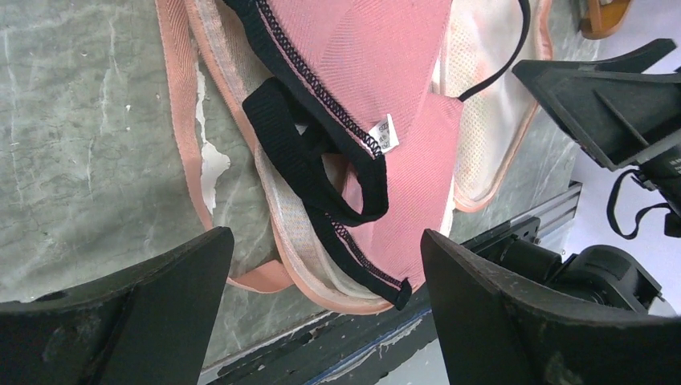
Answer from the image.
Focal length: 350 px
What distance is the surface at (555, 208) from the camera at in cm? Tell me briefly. The depth is 56.1 cm.
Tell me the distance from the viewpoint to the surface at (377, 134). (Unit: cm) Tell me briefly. The depth is 17.3 cm.
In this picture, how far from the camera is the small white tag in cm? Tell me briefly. Close to 17.2 cm.
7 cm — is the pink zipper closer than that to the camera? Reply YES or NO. I can't see the pink zipper here.
